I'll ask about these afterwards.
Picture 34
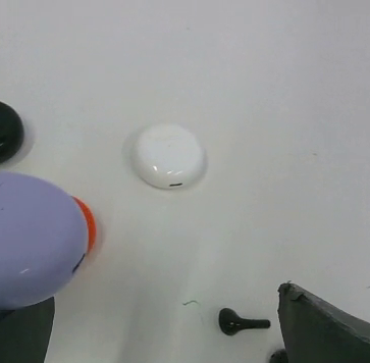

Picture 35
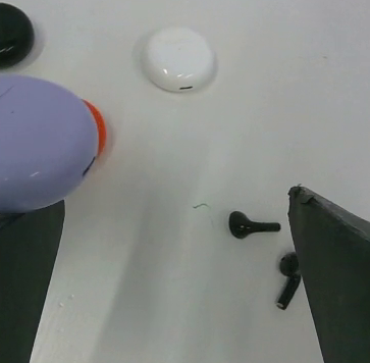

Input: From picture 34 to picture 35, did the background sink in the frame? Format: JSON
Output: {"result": "no"}
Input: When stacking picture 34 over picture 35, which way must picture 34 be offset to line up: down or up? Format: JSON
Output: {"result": "up"}
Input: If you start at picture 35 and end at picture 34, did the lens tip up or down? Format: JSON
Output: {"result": "up"}
